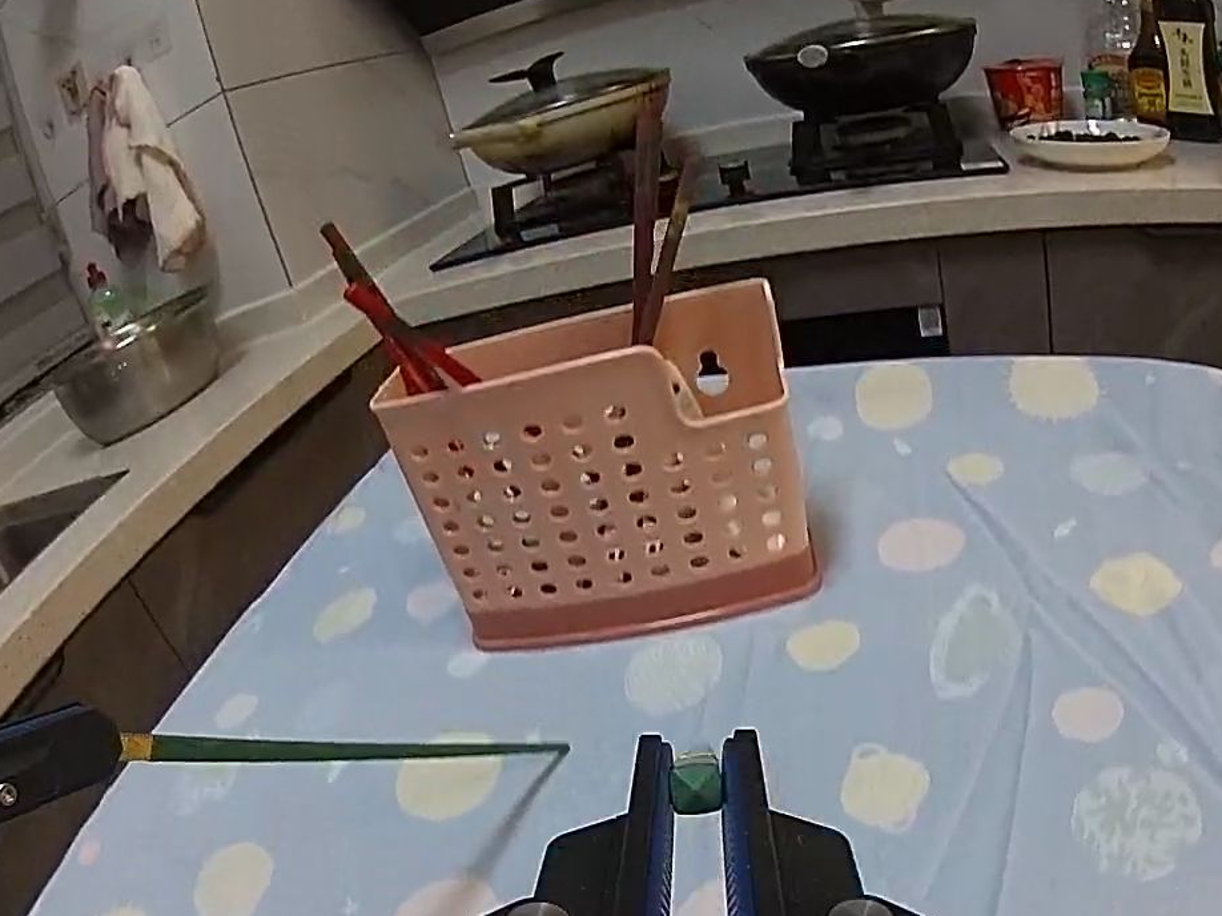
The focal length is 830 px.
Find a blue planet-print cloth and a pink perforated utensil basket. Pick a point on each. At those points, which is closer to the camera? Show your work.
Blue planet-print cloth: at (1098, 683), depth ≈ 31.7 cm
Pink perforated utensil basket: at (603, 490), depth ≈ 36.9 cm
Compare the depths: 31.7 < 36.9
Closer to the camera: blue planet-print cloth
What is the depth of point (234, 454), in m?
0.73
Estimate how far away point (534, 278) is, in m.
0.91
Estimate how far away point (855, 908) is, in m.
0.08
